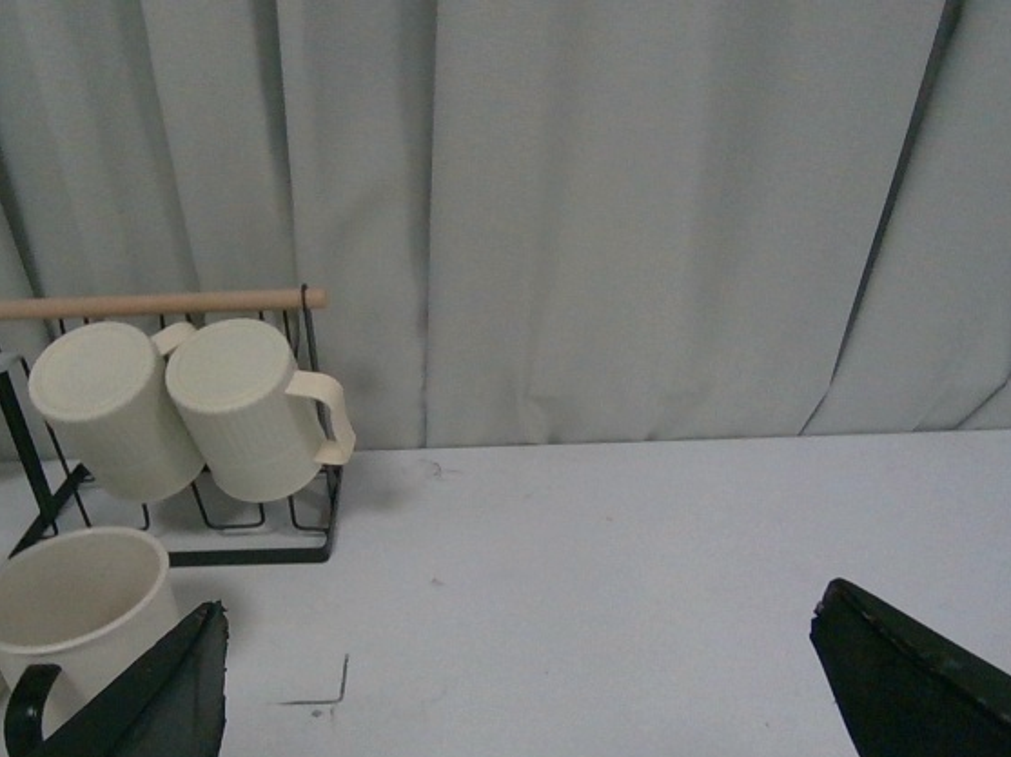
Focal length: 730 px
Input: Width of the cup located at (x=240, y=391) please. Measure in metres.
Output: Around 0.083 m across.
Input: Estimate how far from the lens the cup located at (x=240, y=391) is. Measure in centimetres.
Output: Estimated at 40.9 cm.
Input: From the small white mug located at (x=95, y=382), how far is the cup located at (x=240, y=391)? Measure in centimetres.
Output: Approximately 8.6 cm.
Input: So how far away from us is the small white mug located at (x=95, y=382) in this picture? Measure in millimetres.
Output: Looks like 415 mm.
